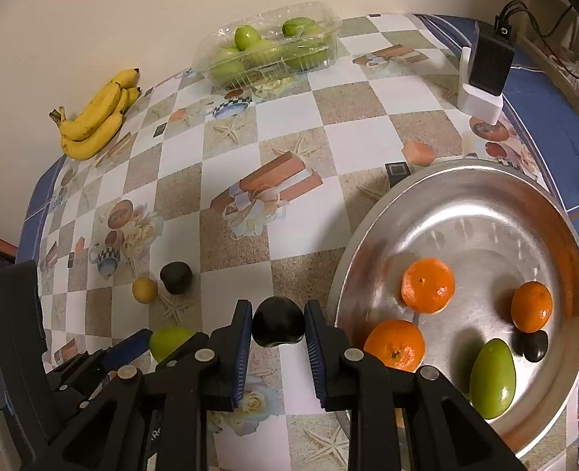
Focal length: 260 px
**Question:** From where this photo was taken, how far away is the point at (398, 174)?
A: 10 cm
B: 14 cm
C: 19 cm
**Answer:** C

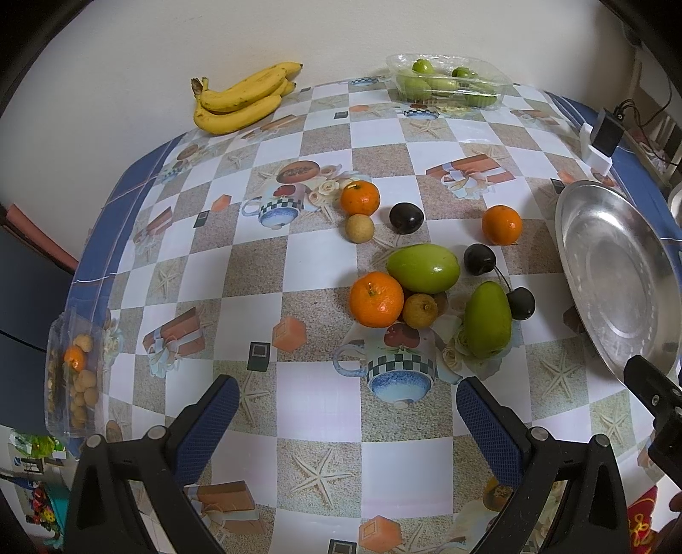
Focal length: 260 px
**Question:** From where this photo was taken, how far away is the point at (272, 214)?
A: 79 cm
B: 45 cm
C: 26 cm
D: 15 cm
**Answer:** C

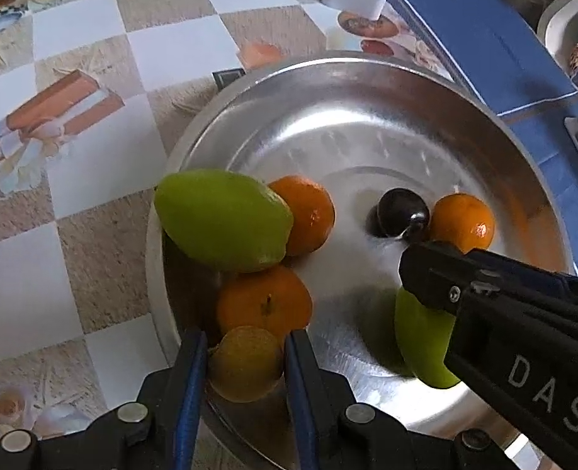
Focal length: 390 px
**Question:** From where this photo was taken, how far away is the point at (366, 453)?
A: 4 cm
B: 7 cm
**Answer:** B

